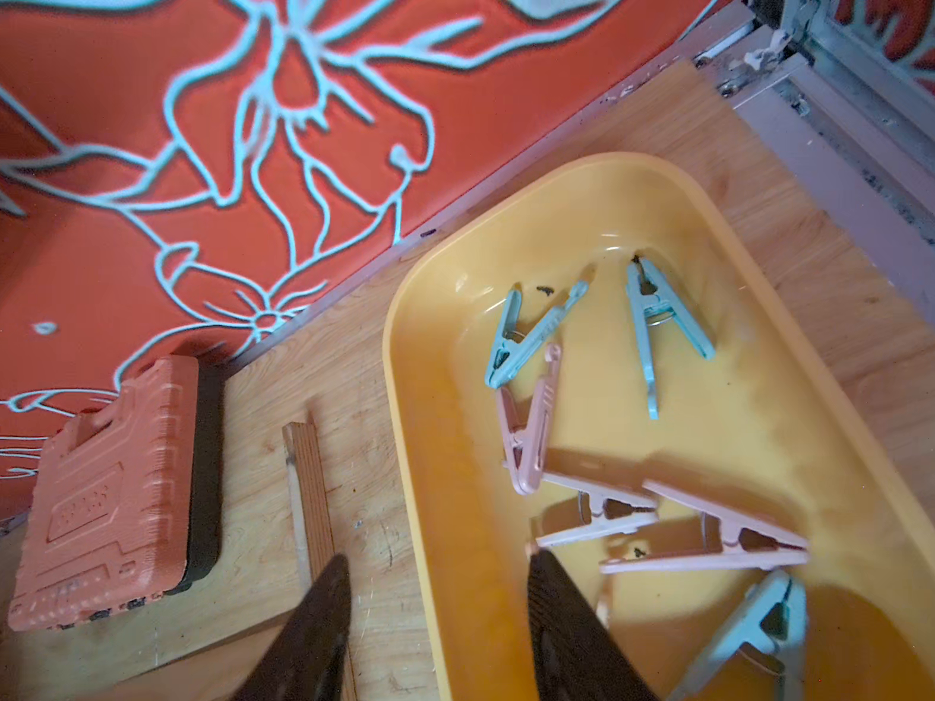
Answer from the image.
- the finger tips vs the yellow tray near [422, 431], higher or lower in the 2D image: lower
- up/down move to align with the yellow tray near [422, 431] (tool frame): 44 mm down
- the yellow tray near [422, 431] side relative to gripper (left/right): left
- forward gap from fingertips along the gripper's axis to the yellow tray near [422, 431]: 108 mm
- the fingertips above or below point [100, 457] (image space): below
